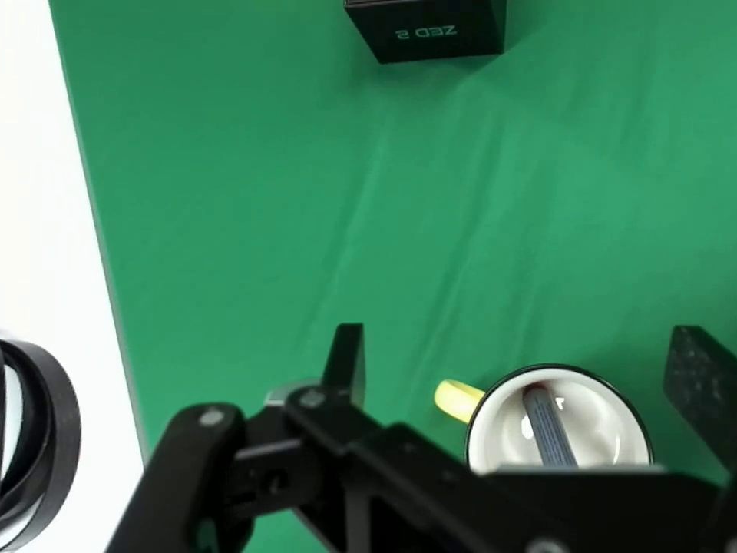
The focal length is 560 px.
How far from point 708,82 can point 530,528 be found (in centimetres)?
39.4

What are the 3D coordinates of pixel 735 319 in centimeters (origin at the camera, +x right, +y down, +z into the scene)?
(23.0, 2.7, 33.6)

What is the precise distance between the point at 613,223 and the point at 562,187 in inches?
1.73

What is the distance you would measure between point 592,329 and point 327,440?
0.309 metres

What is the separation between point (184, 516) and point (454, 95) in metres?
0.399

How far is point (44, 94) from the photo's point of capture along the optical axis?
611 millimetres

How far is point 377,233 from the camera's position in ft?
1.442

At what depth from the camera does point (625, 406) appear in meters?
0.276

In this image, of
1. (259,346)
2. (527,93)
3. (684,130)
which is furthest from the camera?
(259,346)

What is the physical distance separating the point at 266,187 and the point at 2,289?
12.32 inches

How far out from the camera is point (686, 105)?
1.202 feet

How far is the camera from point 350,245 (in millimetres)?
447

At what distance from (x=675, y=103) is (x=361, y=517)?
37.9cm

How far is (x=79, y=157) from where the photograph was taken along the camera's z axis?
0.580 meters

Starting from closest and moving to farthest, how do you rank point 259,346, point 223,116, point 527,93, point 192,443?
point 192,443, point 527,93, point 259,346, point 223,116

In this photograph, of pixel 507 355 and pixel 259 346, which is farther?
pixel 259 346

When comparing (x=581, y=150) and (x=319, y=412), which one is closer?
(x=319, y=412)

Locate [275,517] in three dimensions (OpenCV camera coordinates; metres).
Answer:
(-0.069, 0.182, 0.432)

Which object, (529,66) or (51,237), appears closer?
(529,66)

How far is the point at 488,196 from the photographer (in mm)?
410

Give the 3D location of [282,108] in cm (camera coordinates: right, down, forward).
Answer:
(-7.3, -14.4, 49.2)

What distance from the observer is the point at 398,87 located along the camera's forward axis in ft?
1.482

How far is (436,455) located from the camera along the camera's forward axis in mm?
90
